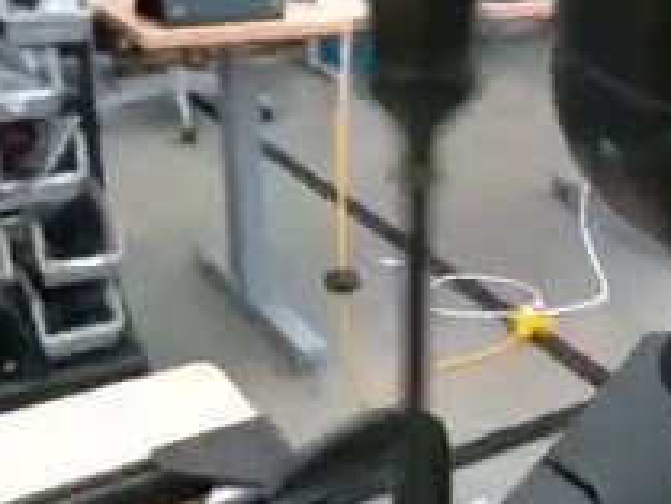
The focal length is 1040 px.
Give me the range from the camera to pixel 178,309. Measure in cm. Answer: Roughly 275.3 cm.
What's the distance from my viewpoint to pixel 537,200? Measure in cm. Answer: The depth is 324.8 cm.
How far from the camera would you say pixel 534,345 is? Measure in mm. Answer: The depth is 2476 mm.
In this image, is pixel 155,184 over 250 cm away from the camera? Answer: Yep.
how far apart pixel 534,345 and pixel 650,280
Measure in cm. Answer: Estimated: 46.6 cm.
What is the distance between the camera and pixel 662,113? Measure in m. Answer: Looks like 0.066 m.
